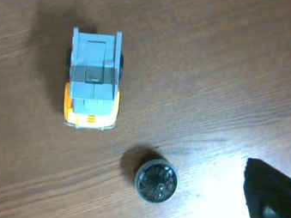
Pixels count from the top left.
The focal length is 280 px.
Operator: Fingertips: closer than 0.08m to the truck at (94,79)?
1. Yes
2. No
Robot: 2
